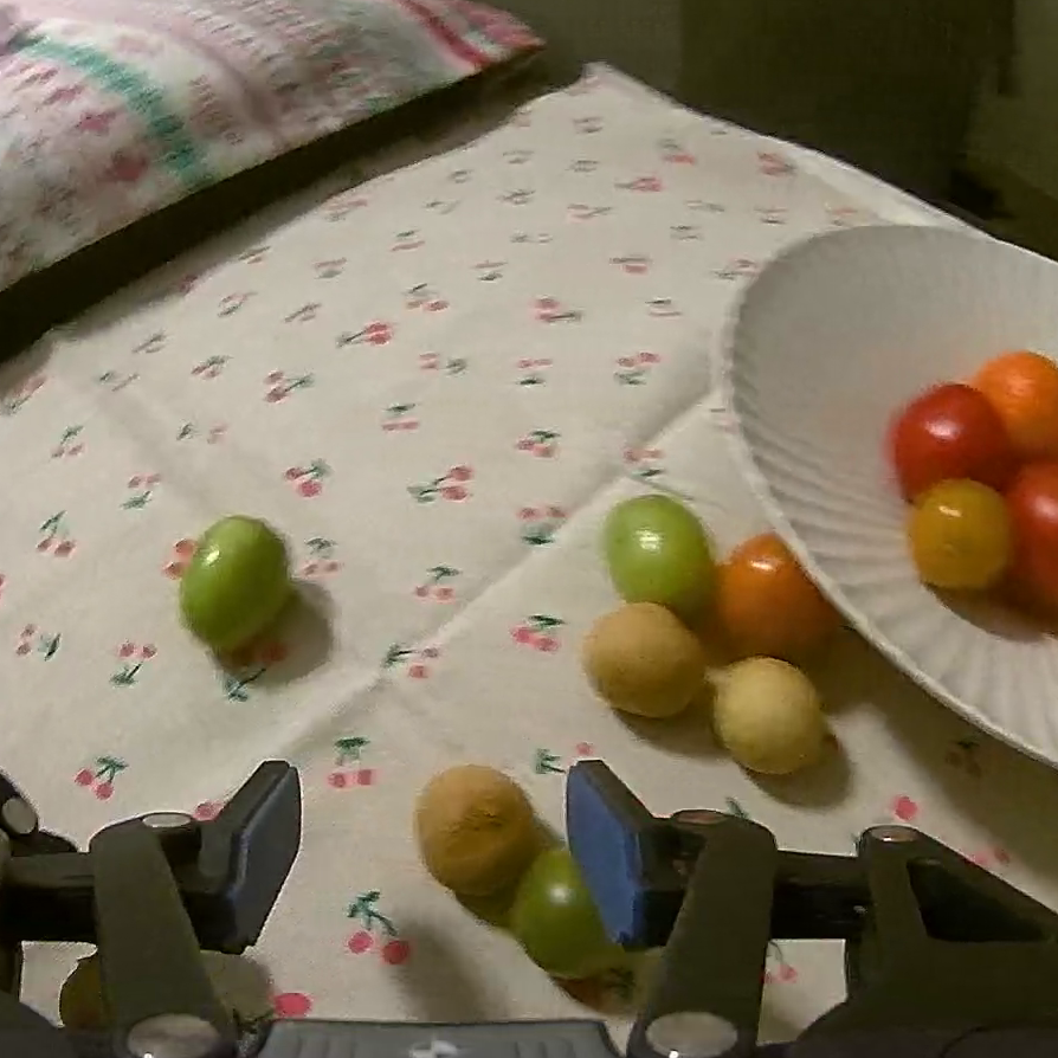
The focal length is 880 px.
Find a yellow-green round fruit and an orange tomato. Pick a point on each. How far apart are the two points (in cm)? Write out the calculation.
Yellow-green round fruit: pixel (644, 660), depth ~ 19.3 cm
Orange tomato: pixel (768, 607), depth ~ 19.5 cm
Difference across the image ~ 3.3 cm
Depth difference = 19.5 - 19.3 = 0.2 cm
Total distance = sqrt(difference across the image**2 + depth difference**2) = sqrt(3.3**2 + 0.2**2) = 3.3 cm
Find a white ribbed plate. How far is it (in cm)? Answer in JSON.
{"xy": [860, 318], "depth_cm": 25.0}
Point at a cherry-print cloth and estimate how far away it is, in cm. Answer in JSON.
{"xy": [426, 367], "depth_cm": 28.7}
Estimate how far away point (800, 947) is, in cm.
16.9
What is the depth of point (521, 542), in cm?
24.2
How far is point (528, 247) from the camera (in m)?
0.329
